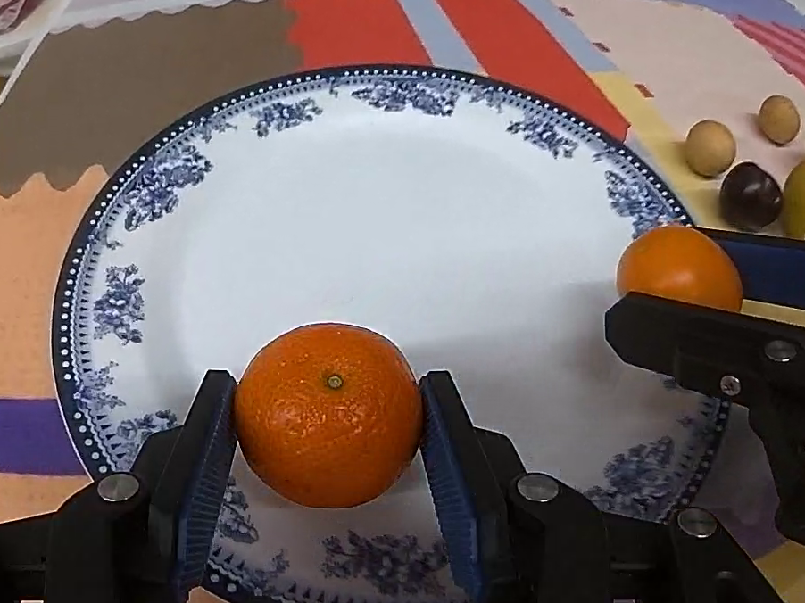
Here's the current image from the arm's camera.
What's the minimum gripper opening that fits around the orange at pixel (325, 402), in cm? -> 3.7 centimetres
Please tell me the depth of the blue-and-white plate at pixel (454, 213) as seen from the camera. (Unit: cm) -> 18.9 centimetres
